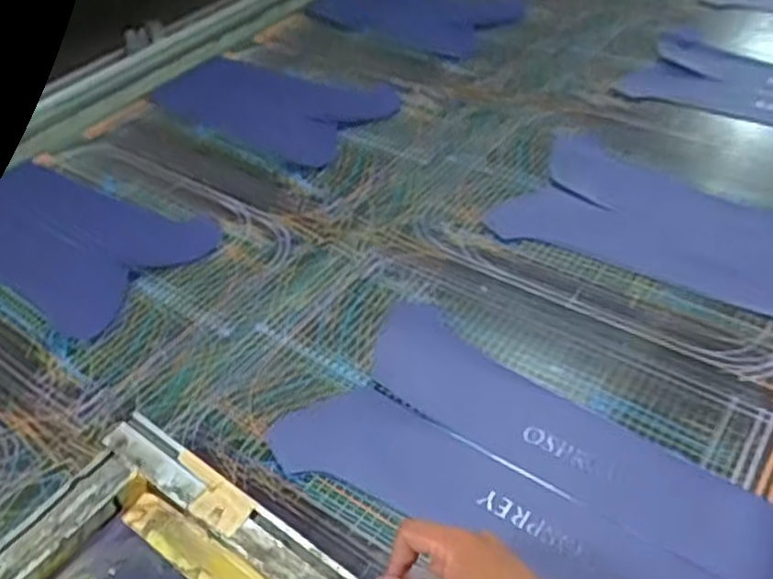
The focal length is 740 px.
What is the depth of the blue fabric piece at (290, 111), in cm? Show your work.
Endpoints: (176, 79), (388, 114)
Actual size ≈ 33.5 cm
Size in the image = √((388 - 176)² + (114 - 79)²) = 215 px
Distance = focal length × actual size / size in the image = 740 × 33.5 / 215 = 115.3 cm
